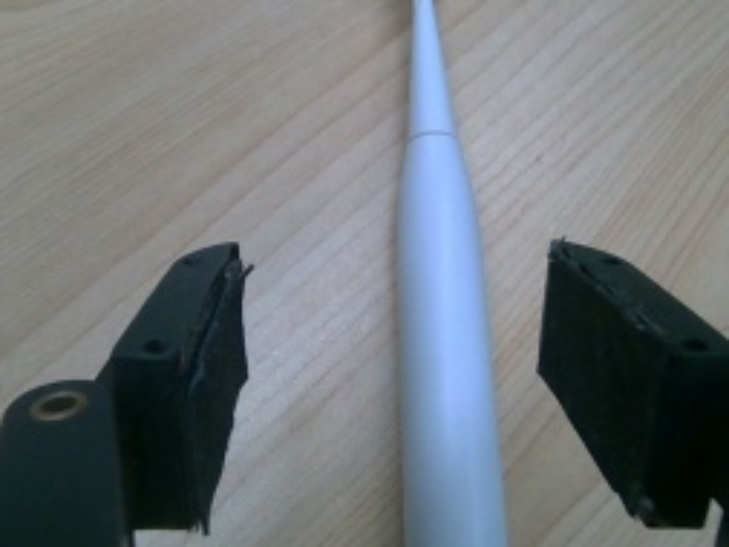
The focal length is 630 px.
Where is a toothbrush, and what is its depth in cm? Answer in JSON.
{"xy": [445, 341], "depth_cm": 16.6}
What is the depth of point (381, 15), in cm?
22.4
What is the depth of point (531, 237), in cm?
19.6
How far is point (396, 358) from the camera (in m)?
0.18
